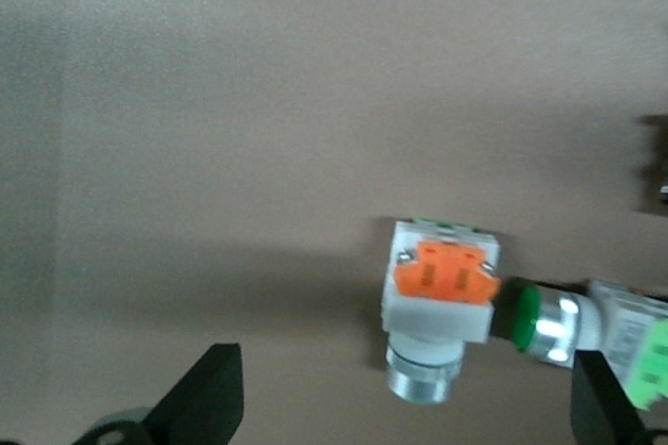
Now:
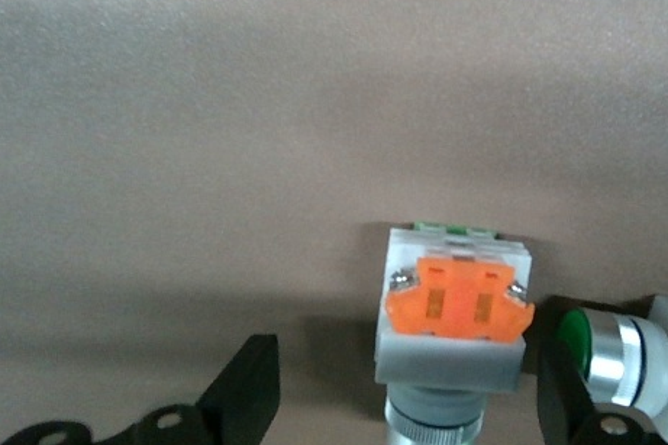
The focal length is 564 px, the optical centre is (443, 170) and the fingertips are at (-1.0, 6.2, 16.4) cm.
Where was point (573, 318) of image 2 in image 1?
[528, 291]
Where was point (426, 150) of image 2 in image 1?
[423, 163]
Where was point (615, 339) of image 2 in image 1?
[556, 307]
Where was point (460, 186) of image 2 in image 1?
[448, 191]
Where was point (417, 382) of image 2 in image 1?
[412, 332]
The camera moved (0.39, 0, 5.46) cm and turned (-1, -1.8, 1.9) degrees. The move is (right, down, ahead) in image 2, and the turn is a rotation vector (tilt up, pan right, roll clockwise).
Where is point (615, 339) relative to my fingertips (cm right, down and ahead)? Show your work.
In image 1: (556, 307)
Lens distortion: small
Corrected for the turn = (556, 307) rotated by (1, 1.8, -1.9) degrees = (578, 293)
Shift in y = 293 − 339 = -46 px
Pixels from centre = 293 − 170 = 123 px
Depth = (focal length × move down − pixels from centre × move ahead) ÷ shift = (564 × 0 − 123 × 5.46) ÷ (-46) = (0 − 671.58) ÷ (-46) = -671.58 ÷ (-46) = 14.6 cm
Right of the camera = (x − centre x) × depth ÷ focal length = (615 − 443) × 14.6 ÷ 564 = 4.5 cm
Down from the camera = (y − centre y) × depth ÷ focal length = (339 − 170) × 14.6 ÷ 564 = 4.4 cm
Offset = (right, down, depth) − fingertips = (4.5, 4.4, 14.6) − (-1.0, 6.2, 16.4) = (5.5, -1.8, -1.8) cm
Would closing now pinch that exact spot? no
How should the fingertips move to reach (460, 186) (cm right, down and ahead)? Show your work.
In image 1: (448, 191)
Lens distortion: small
Corrected for the turn = (448, 191) rotated by (1, 1.8, -1.9) degrees = (466, 181)
Shift in x = 466 − 460 = 6 px, too small to triangulate
Depth ≈ 15.8 cm
Right of the camera = (x − centre x) × depth ÷ focal length = (460 − 443) × 15.8 ÷ 564 = 0.5 cm
Down from the camera = (y − centre y) × depth ÷ focal length = (186 − 170) × 15.8 ÷ 564 = 0.4 cm
Offset = (right, down, depth) − fingertips = (0.5, 0.4, 15.8) − (-1.0, 6.2, 16.4) = (1.5, -5.8, -0.6) cm
Would closing now pinch that exact spot? no
